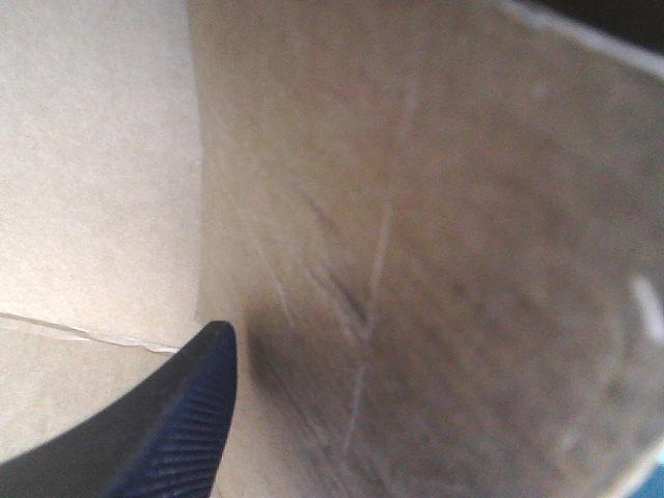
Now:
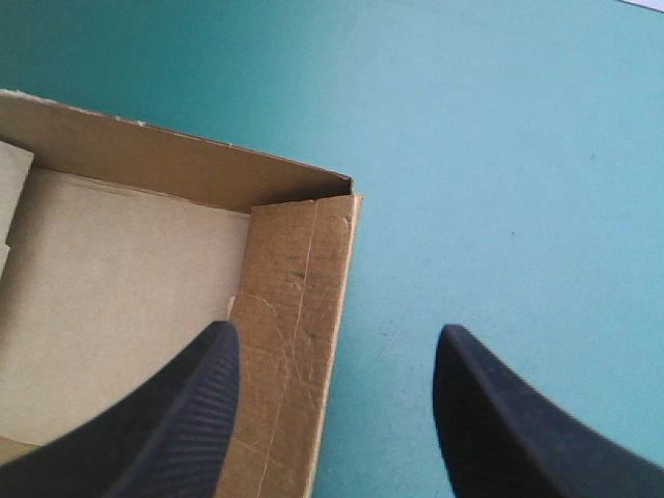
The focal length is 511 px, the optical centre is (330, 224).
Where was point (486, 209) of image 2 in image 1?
out of view
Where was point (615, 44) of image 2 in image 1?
out of view
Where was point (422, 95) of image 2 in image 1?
out of view
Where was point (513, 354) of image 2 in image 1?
out of view
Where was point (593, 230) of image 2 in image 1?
out of view
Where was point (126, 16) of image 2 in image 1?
out of view
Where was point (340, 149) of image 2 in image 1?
out of view
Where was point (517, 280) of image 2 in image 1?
out of view
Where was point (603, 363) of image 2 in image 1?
out of view
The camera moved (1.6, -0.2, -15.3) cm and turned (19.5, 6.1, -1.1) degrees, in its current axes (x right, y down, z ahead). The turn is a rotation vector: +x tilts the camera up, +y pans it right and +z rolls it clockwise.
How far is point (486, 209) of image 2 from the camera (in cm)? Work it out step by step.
In image 1: out of view, so can't triangulate
Estimated depth ≈ 37.0 cm
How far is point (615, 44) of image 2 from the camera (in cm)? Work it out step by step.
In image 1: out of view, so can't triangulate
Estimated depth ≈ 40.2 cm
